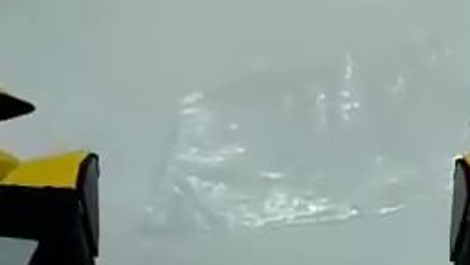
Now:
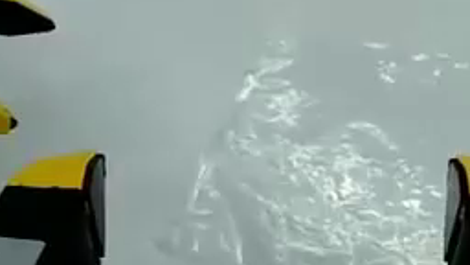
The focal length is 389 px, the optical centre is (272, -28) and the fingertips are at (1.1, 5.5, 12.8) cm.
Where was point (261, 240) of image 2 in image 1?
[216, 212]
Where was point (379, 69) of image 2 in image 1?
[284, 86]
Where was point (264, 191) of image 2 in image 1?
[210, 180]
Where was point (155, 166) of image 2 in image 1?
[118, 187]
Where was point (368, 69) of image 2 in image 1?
[276, 88]
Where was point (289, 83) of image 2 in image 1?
[212, 108]
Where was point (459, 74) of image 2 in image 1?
[348, 75]
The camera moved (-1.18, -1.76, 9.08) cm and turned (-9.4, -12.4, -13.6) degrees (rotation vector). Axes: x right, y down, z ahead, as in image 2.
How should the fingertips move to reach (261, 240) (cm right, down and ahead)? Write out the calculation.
Same point in image 1: (216, 212)
Lens distortion: too large to triangulate
Depth ~ 15.3 cm
Right of the camera ~ -0.5 cm
Down from the camera ~ 12.6 cm
From the fingertips = (right, down, depth) - fingertips = (-0.5, 12.6, 15.3) - (1.1, 5.5, 12.8) = (-1.6, 7.1, 2.5) cm
If I closed now, would that point be between the fingertips? no
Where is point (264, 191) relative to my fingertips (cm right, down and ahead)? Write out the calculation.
Same point in image 1: (210, 180)
Lens distortion: noticeable, but triangulation still works here
Without the rotation = (210, 180) rotated by (9.4, 12.4, 13.6) degrees = (260, 92)
Disparity in y = 92 - 191 = -99 px
Pixels from centre = 92 - (-28) = 120 px
Depth = (focal length * move down - pixels from centre * move ahead) / disparity = (389 * (-1.76) - 120 * 9.08) / (-99) = (-684.64 - 1089.6) / (-99) = -1774.24 / (-99) = 17.9 cm
Right of the camera ~ -0.4 cm
Down from the camera ~ 11.3 cm
From the fingertips = (right, down, depth) - fingertips = (-0.4, 11.3, 17.9) - (1.1, 5.5, 12.8) = (-1.5, 5.8, 5.1) cm
If I closed now, would that point be between the fingertips? no
